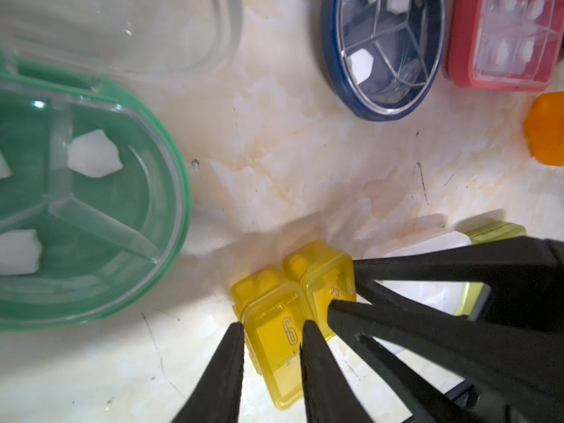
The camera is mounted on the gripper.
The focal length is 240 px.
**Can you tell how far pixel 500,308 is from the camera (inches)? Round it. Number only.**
4

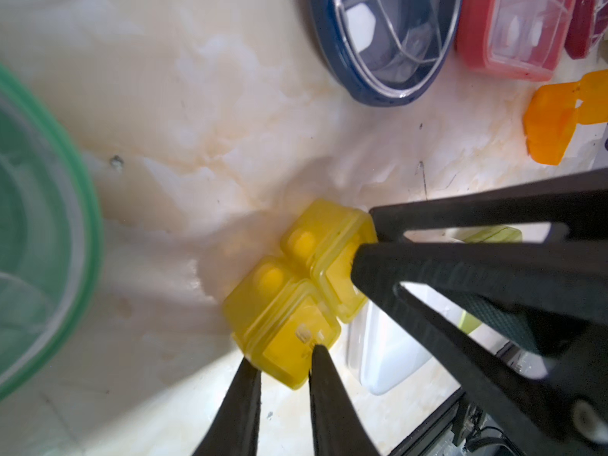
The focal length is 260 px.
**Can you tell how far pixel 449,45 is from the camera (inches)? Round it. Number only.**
4

